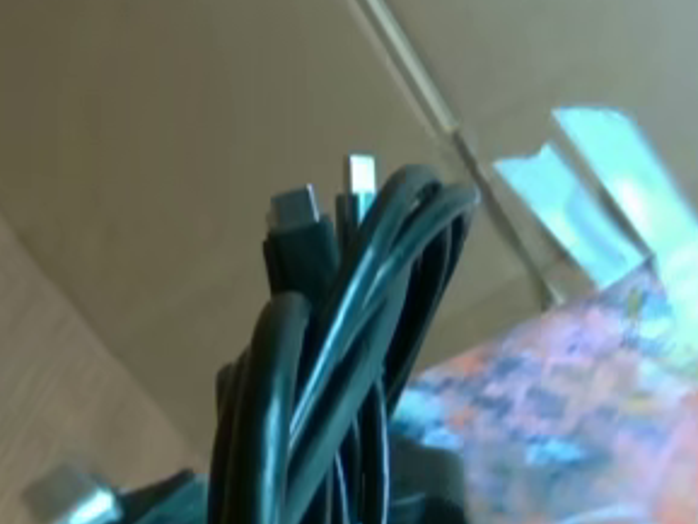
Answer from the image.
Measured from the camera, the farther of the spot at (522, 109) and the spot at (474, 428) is the spot at (474, 428).
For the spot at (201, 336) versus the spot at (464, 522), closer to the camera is the spot at (464, 522).
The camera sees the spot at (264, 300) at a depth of 0.853 m.
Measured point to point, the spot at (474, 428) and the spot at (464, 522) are 0.668 m apart.
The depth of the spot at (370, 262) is 0.117 m.
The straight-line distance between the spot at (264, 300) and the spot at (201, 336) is 0.085 m.
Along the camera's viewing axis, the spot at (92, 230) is 0.815 m out.
